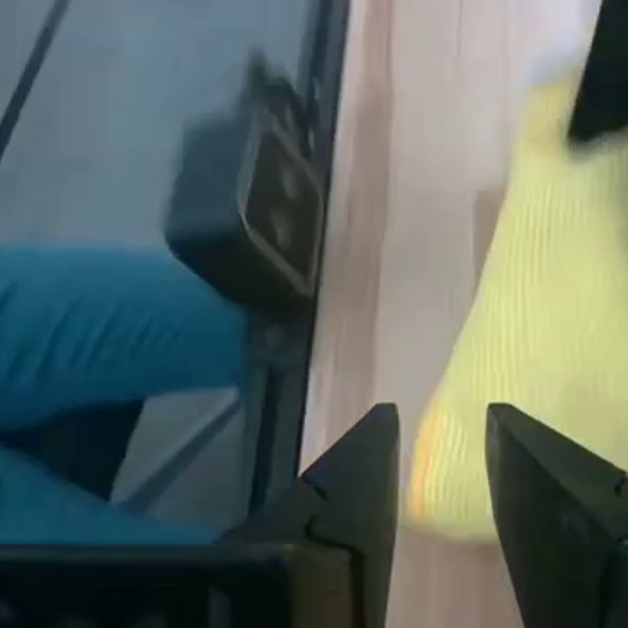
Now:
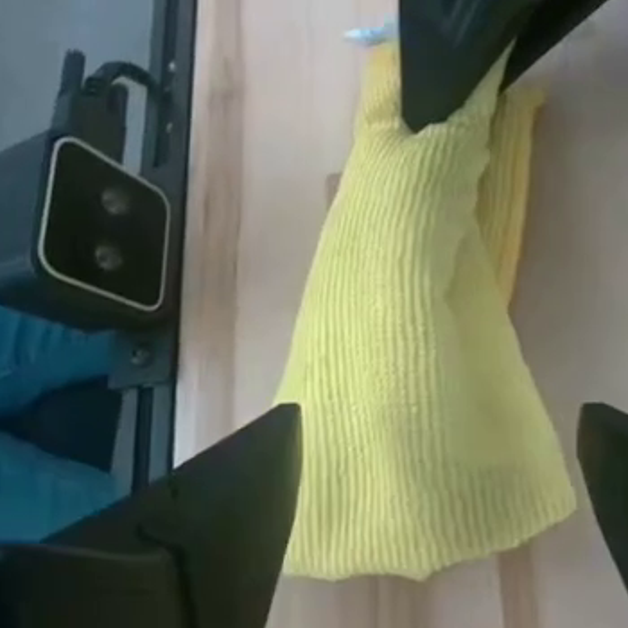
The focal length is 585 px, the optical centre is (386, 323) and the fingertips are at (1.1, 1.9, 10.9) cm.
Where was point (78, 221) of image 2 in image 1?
[268, 195]
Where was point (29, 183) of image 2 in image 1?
[231, 150]
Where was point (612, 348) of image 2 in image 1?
out of view
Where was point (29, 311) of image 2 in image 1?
[199, 272]
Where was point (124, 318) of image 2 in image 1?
[277, 290]
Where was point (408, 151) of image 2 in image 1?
[583, 169]
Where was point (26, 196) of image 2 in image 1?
[230, 164]
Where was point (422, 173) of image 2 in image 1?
[603, 186]
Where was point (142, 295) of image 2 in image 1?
[303, 271]
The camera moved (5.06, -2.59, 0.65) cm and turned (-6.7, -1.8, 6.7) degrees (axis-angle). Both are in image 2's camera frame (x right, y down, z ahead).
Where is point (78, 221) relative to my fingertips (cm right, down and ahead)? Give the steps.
Match in image 1: (268, 195)
Lens distortion: small
With the camera's turn undone = (268, 195) rotated by (6.7, 1.8, -6.7) degrees = (265, 137)
Disparity in x = 265 - 78 = 187 px
Pixels from centre = 265 - 386 = -121 px
Depth = (focal length × move right - pixels from centre × move ahead) / disparity = (585 × 5.06 - (-121) × 0.65) / 187 = (2960.1 - (-78.65)) / 187 = 3038.75 / 187 = 16.2 cm
Right of the camera = (x - centre x) × depth / focal length = (78 - 386) × 16.2 / 585 = -8.5 cm
Down from the camera = (y - centre y) × depth / focal length = (221 - 323) × 16.2 / 585 = -2.8 cm
Offset = (right, down, depth) - fingertips = (-8.5, -2.8, 16.2) - (1.1, 1.9, 10.9) = (-9.6, -4.7, 5.3) cm
Between the fingers? no
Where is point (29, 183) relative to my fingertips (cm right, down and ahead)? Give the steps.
Match in image 1: (231, 150)
Lens distortion: small
With the camera's turn undone = (231, 150) rotated by (6.7, 1.8, -6.7) degrees = (221, 94)
Disparity in x = 221 - 29 = 192 px
Pixels from centre = 221 - 386 = -165 px
Depth = (focal length × move right - pixels from centre × move ahead) / disparity = (585 × 5.06 - (-165) × 0.65) / 192 = (2960.1 - (-107.25)) / 192 = 3067.35 / 192 = 16.0 cm
Right of the camera ≈ -9.9 cm
Down from the camera ≈ -3.9 cm
Offset = (right, down, depth) - fingertips = (-9.9, -3.9, 16.0) - (1.1, 1.9, 10.9) = (-11.0, -5.8, 5.1) cm
Between the fingers? no
